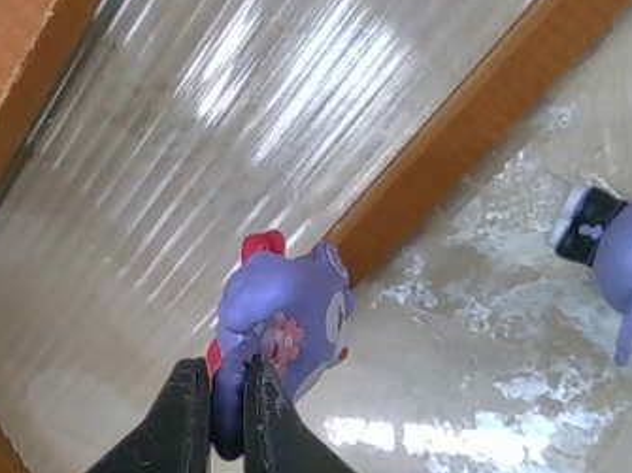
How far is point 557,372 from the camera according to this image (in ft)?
0.811

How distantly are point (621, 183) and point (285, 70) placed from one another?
12.6 cm

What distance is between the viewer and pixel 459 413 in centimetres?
26.3

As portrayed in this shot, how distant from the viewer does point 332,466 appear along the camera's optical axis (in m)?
0.091

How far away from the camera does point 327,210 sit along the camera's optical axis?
0.924ft

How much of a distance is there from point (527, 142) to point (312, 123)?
0.079m

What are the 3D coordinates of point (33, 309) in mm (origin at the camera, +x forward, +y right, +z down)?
(361, -143, 37)

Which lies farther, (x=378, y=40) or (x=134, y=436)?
(x=378, y=40)

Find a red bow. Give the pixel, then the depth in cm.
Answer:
(265, 242), 19.2 cm

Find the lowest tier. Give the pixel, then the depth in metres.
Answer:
(183,72), 0.312 metres

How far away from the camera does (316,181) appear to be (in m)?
0.284

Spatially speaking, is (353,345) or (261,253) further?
(353,345)

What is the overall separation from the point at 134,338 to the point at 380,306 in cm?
12.1

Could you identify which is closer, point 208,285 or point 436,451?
point 436,451

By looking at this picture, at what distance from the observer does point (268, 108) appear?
29.4cm

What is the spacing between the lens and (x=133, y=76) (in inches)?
12.79

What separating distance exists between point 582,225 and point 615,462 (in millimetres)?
78

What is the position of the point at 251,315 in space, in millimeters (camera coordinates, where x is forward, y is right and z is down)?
(160, -14, 17)

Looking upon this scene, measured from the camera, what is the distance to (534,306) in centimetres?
25.0
